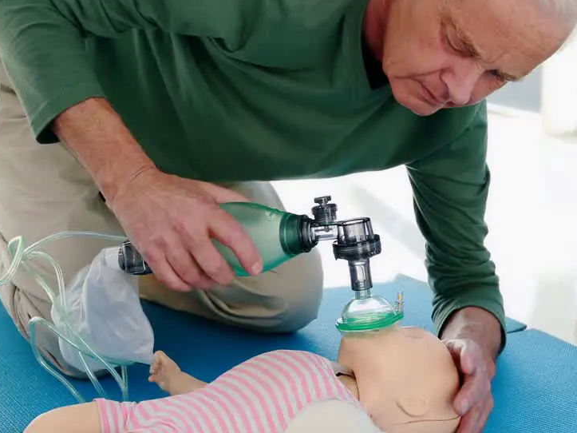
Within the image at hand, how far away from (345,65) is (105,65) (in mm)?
434

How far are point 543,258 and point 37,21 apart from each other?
5.50ft

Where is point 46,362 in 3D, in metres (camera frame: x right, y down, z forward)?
(-0.43, 0.26, 1.83)

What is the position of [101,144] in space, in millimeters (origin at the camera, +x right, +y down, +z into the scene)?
(-248, -96, 1384)

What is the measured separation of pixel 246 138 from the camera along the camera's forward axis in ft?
5.73

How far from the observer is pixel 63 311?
1.57 metres

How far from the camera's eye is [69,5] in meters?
1.56

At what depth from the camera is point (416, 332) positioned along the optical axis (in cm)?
147

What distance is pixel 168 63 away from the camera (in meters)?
1.76

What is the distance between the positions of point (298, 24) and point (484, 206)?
550mm

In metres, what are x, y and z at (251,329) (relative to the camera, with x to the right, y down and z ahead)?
(-0.07, 0.22, 2.06)

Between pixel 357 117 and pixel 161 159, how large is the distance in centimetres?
36

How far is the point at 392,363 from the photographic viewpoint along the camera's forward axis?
4.62 ft

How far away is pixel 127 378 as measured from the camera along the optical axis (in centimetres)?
176

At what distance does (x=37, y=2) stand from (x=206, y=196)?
471mm

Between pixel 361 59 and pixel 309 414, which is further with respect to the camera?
pixel 361 59

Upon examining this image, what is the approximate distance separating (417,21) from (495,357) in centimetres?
65

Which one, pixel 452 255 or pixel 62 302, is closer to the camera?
pixel 62 302

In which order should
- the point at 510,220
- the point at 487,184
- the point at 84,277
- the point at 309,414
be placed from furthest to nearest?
the point at 510,220 > the point at 487,184 > the point at 84,277 > the point at 309,414

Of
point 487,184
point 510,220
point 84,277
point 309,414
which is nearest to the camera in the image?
point 309,414

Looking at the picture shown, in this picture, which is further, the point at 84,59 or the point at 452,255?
the point at 452,255

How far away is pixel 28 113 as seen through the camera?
147cm

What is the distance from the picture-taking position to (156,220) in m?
1.28
